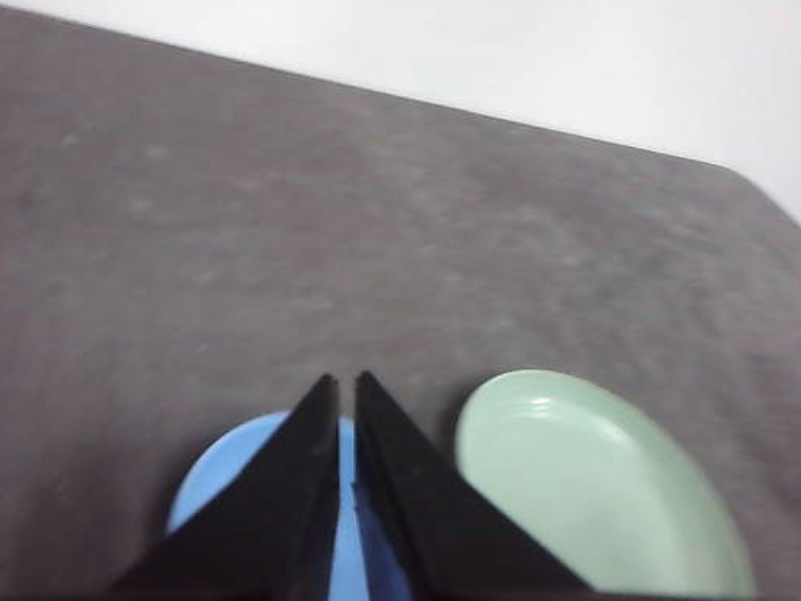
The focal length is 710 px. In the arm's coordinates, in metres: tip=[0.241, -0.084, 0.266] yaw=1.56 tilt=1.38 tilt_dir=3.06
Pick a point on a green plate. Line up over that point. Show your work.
Green plate: pixel (590, 485)
Where the gripper would land: below the picture
Offset right in the picture ~ 0.259 m
Offset up in the picture ~ 0.226 m
Picture right, in the arm's axes = (cos(yaw), sin(yaw)) = (cos(1.56), sin(1.56)) = (0.011, 1.000)
Picture up, in the arm's axes = (-sin(yaw), cos(yaw)) = (-1.000, 0.011)
Move = offset right * picture right + offset up * picture up = 0.259 * (0.011, 1.000) + 0.226 * (-1.000, 0.011) = (-0.223, 0.261) m
Target = tip + move = (0.241, -0.084) + (-0.223, 0.261) = (0.018, 0.177) m
Distance to move = sqrt((-0.223)**2 + 0.261**2) = 0.343 m
Lined up already (within 0.02 m)? 0.343 >= 0.02, so no
